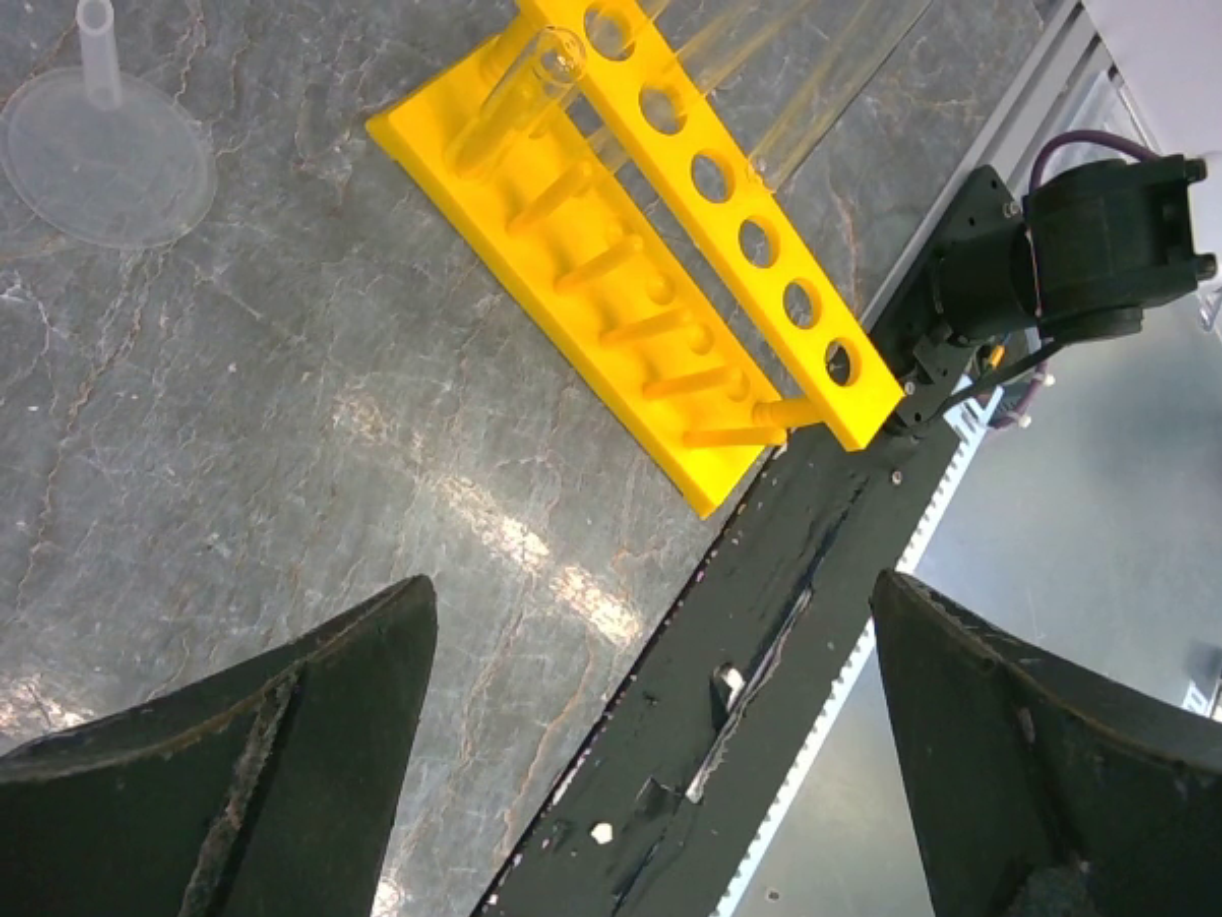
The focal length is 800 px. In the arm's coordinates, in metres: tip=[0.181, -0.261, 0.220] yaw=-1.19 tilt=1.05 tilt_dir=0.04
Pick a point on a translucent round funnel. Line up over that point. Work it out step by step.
Translucent round funnel: pixel (102, 153)
Where the gripper would land: (398, 570)
Error right in the image ≈ -0.108 m
Error up in the image ≈ 0.149 m
Image right, in the arm's axes = (cos(yaw), sin(yaw)) = (cos(-1.19), sin(-1.19)) = (0.372, -0.928)
Image up, in the arm's axes = (-sin(yaw), cos(yaw)) = (0.928, 0.372)
Move = error right × image right + error up × image up = -0.108 × (0.372, -0.928) + 0.149 × (0.928, 0.372) = (0.098, 0.156) m
New position = tip + move = (0.181, -0.261) + (0.098, 0.156) = (0.279, -0.105) m
Length of the move = √(0.098² + 0.156²) = 0.184 m
Lined up to begin with (within 0.02 m)? 0.184 ≥ 0.02, so no
